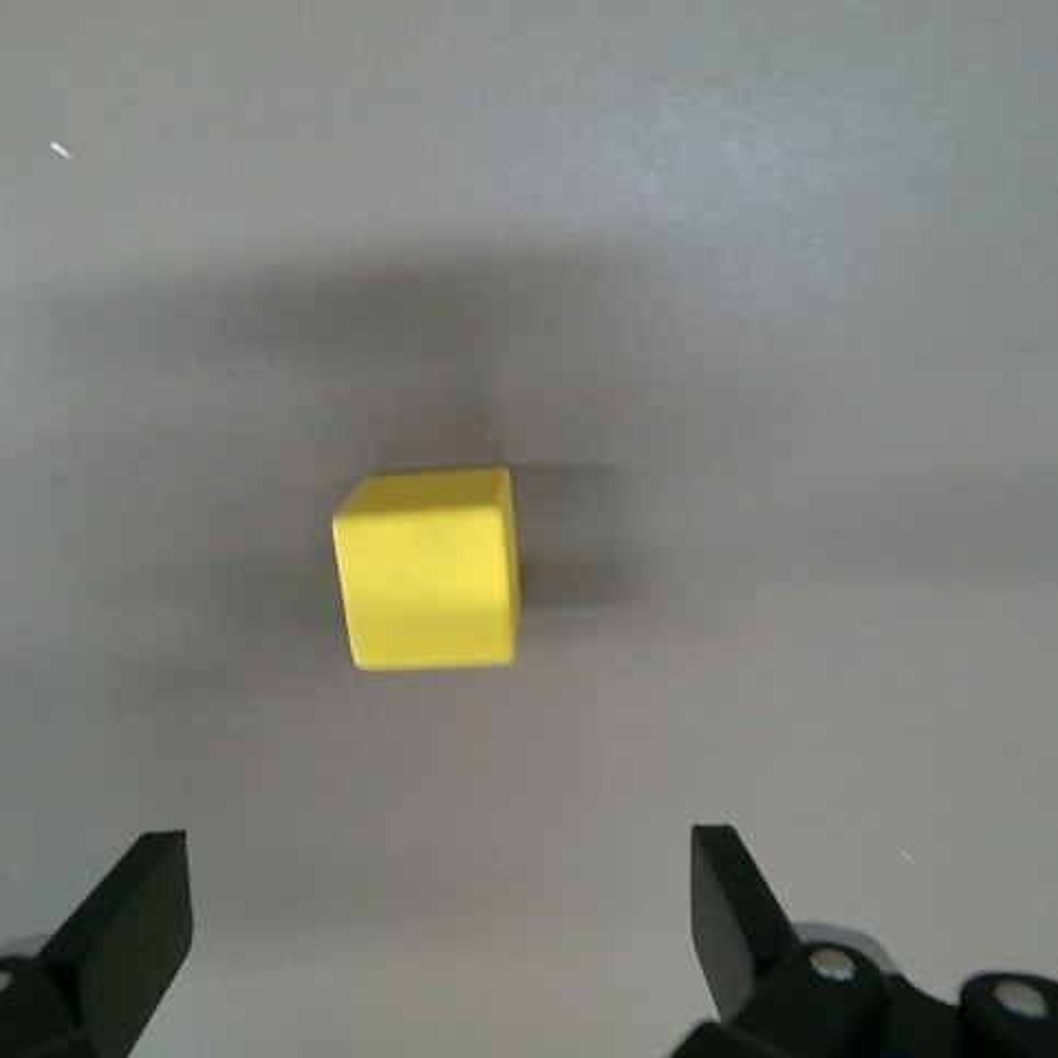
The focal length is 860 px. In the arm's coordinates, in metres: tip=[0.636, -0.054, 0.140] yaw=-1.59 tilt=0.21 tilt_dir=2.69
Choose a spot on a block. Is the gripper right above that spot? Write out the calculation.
Block: at (430, 569)
Spot straight below the gripper: (484, 638)
Error right in the image ≈ -0.015 m
Error up in the image ≈ 0.022 m
Image right, in the arm's axes = (cos(yaw), sin(yaw)) = (cos(-1.59), sin(-1.59)) = (-0.019, -1.000)
Image up, in the arm's axes = (-sin(yaw), cos(yaw)) = (1.000, -0.019)
Move = error right × image right + error up × image up = -0.015 × (-0.019, -1.000) + 0.022 × (1.000, -0.019) = (0.022, 0.015) m
Goal = tip + move = (0.636, -0.054) + (0.022, 0.015) = (0.658, -0.039) m
Distance to move = √(0.022² + 0.015²) = 0.027 m
Lined up (within 0.02 m)? 0.027 ≥ 0.02, so no
